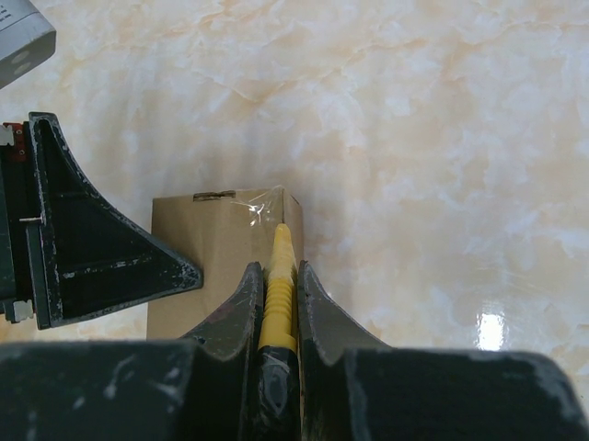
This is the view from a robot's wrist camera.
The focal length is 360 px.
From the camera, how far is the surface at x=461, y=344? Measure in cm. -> 22.9 centimetres.
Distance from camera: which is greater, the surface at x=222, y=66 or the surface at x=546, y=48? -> The surface at x=222, y=66.
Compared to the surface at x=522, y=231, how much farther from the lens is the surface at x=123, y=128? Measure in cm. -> 9.1 centimetres.
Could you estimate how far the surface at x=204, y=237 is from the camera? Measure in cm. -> 22.6 centimetres.
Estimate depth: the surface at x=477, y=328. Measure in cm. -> 22.8 centimetres.
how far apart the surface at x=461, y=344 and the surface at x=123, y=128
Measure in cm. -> 32.1 centimetres.
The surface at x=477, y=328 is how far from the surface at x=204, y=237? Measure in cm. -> 18.2 centimetres.
